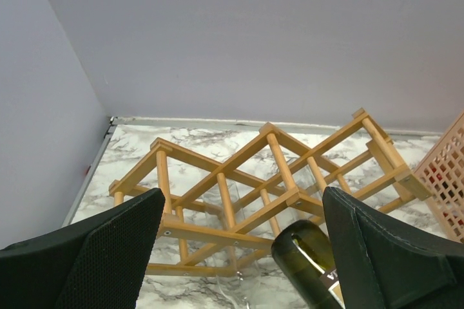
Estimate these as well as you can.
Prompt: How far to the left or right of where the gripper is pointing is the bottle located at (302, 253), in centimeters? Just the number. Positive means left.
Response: -6.3

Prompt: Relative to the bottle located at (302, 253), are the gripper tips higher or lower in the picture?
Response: higher

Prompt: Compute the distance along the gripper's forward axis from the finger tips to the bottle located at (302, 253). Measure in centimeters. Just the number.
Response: 4.4

